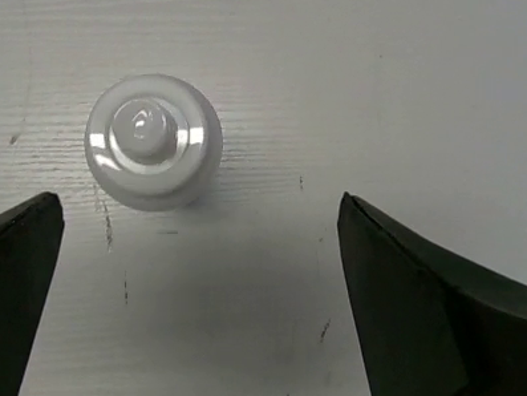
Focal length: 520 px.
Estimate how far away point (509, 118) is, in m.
0.290
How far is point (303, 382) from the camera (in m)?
0.273
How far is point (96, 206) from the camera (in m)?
0.275
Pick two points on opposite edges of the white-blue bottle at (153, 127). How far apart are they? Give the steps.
Real span: about 4.0 cm
Edge pixels: (153, 75), (153, 210)
Span in the image = 210 - 75 = 135 px
